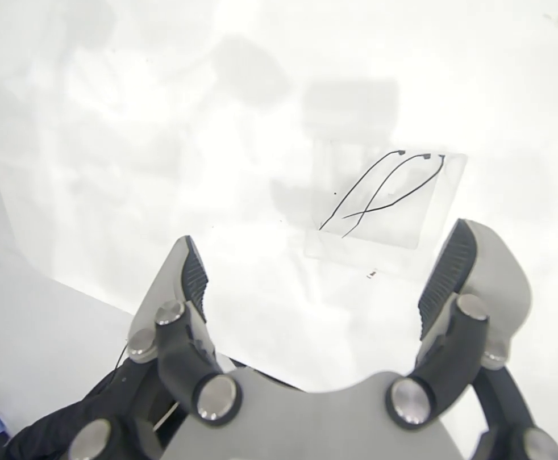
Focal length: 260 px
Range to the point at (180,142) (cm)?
Maybe 24.8 cm.
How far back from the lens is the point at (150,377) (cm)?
It's roughly 8.3 cm from the lens.
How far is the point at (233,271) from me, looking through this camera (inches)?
It's 11.4 in away.
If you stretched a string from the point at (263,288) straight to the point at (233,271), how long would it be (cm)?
It's about 3.7 cm.
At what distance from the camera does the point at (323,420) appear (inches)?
About 2.3 in from the camera.
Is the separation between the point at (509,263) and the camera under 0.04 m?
No
